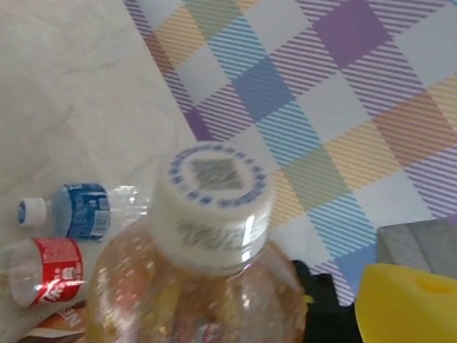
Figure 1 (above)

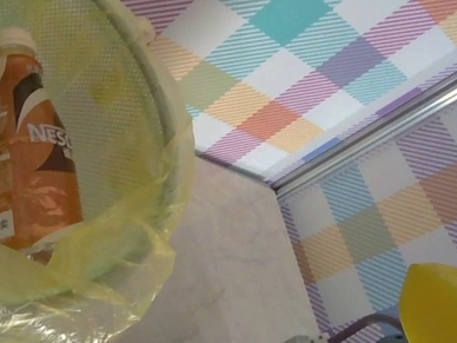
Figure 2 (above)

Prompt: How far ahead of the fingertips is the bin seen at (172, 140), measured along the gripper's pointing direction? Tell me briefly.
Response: Estimated 7.2 inches.

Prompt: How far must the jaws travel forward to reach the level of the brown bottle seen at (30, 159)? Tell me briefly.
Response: 6.1 inches.

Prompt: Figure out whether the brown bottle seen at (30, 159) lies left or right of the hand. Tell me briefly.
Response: Left!

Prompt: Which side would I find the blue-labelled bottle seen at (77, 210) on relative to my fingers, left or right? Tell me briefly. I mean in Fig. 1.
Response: Left!

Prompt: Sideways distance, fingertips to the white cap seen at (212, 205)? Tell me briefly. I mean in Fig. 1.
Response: Best guess: 0.4 inches to the right.

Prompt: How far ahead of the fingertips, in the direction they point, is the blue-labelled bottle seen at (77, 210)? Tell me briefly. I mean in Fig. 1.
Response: 12.8 inches more.

